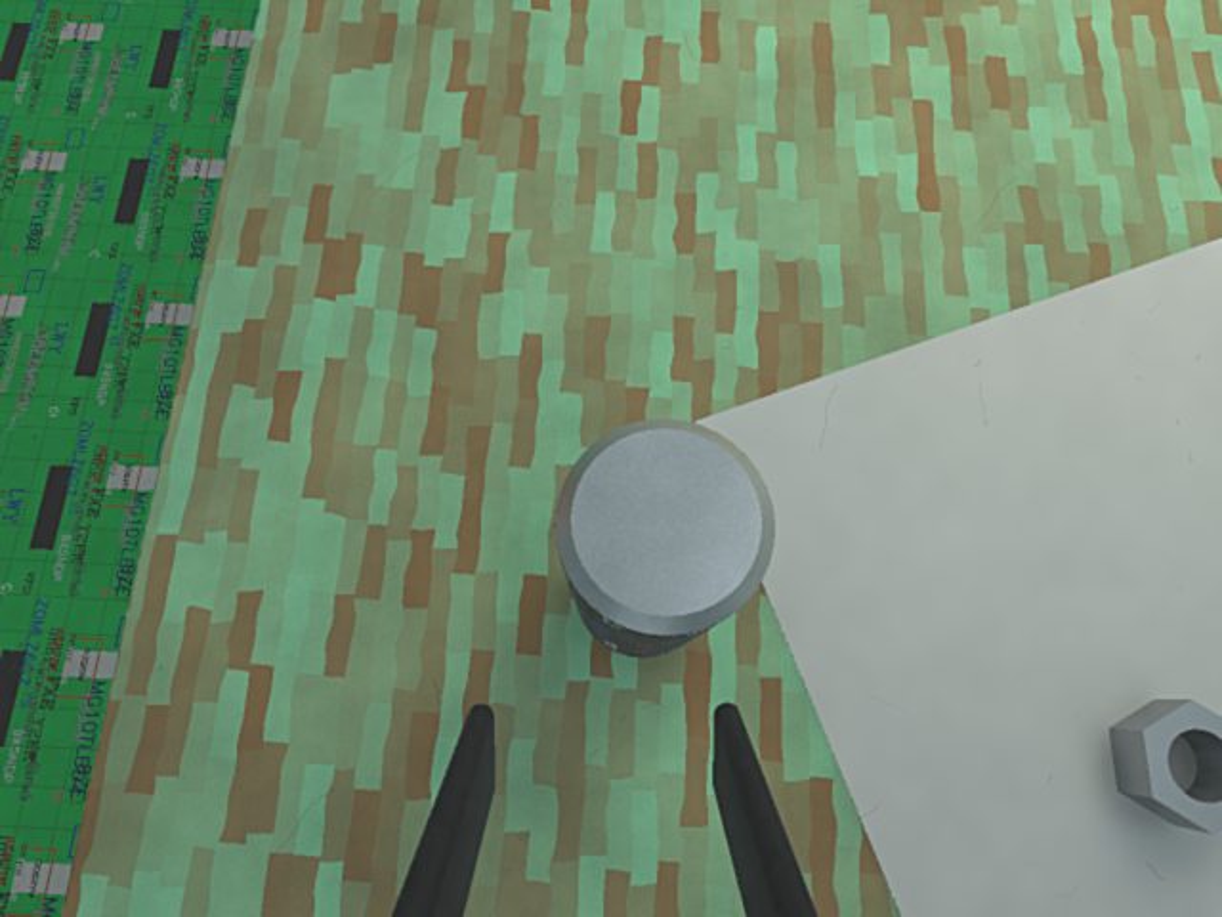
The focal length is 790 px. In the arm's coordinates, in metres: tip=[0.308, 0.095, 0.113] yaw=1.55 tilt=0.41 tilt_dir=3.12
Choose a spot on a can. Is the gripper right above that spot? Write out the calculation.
Can: at (661, 533)
Spot straight below the gripper: (605, 712)
Error right in the picture ≈ 0.014 m
Error up in the picture ≈ 0.043 m
Picture right, in the arm's axes = (cos(yaw), sin(yaw)) = (cos(1.55), sin(1.55)) = (0.021, 1.000)
Picture up, in the arm's axes = (-sin(yaw), cos(yaw)) = (-1.000, 0.021)
Move = error right × picture right + error up × picture up = 0.014 × (0.021, 1.000) + 0.043 × (-1.000, 0.021) = (-0.043, 0.015) m
Goal = tip + move = (0.308, 0.095) + (-0.043, 0.015) = (0.265, 0.110) m
Distance to move = √((-0.043)² + 0.015²) = 0.046 m
Lined up (within 0.02 m)? 0.046 ≥ 0.02, so no
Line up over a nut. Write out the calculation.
Nut: at (1148, 763)
Spot straight below the gripper: (605, 712)
Error right in the picture ≈ 0.190 m
Error up in the picture ≈ -0.017 m
Picture right, in the arm's axes = (cos(yaw), sin(yaw)) = (cos(1.55), sin(1.55)) = (0.021, 1.000)
Picture up, in the arm's axes = (-sin(yaw), cos(yaw)) = (-1.000, 0.021)
Move = error right × picture right + error up × picture up = 0.190 × (0.021, 1.000) + (-0.017) × (-1.000, 0.021) = (0.021, 0.190) m
Goal = tip + move = (0.308, 0.095) + (0.021, 0.190) = (0.329, 0.285) m
Distance to move = √(0.021² + 0.190²) = 0.191 m
Already lined up (within 0.02 m)? 0.191 ≥ 0.02, so no
